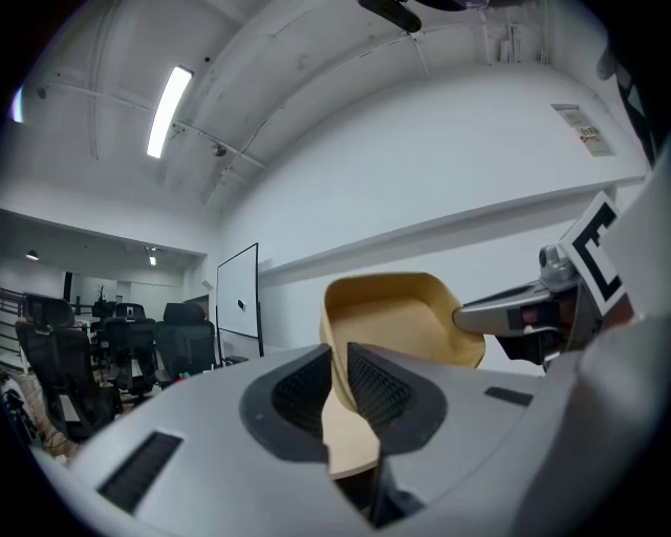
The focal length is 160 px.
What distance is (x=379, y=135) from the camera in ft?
3.426

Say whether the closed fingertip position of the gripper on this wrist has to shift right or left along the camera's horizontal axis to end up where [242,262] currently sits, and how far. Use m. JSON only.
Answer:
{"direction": "left", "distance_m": 1.014}

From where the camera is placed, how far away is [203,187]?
2264 mm

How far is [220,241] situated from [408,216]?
3186mm

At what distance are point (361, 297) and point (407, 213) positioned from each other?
88.4 centimetres

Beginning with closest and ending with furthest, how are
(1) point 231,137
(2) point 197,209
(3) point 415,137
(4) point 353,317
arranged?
1. (4) point 353,317
2. (3) point 415,137
3. (1) point 231,137
4. (2) point 197,209

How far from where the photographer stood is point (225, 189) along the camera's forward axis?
7.500 feet

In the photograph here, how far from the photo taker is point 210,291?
263.5 cm

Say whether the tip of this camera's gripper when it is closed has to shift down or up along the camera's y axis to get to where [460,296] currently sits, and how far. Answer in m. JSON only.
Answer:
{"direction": "down", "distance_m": 0.109}

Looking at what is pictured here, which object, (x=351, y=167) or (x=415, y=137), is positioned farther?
(x=351, y=167)

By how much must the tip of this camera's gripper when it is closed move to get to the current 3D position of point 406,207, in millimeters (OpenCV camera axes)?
(417, -420, 769)

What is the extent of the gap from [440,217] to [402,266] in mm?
381

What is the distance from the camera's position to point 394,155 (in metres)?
0.954

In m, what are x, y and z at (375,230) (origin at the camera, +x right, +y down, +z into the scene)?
(0.252, -0.237, 0.970)

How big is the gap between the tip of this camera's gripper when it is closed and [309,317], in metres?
1.332

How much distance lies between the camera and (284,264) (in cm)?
142.5

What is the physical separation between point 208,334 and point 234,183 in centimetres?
237.0

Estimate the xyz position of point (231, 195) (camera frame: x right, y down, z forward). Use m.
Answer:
(-1.944, -1.334, 2.466)

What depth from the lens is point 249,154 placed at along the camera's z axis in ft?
5.709

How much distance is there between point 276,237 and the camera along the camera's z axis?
5.100 ft

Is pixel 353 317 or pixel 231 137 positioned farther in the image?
pixel 231 137

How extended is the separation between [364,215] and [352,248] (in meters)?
0.250

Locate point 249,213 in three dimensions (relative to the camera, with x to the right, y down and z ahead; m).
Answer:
(-1.256, -0.780, 2.046)

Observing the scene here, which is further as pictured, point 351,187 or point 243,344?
point 243,344

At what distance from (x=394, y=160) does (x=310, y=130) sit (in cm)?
134.0

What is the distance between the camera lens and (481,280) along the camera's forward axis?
27.26 inches

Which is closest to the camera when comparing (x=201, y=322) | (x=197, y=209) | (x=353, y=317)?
(x=353, y=317)
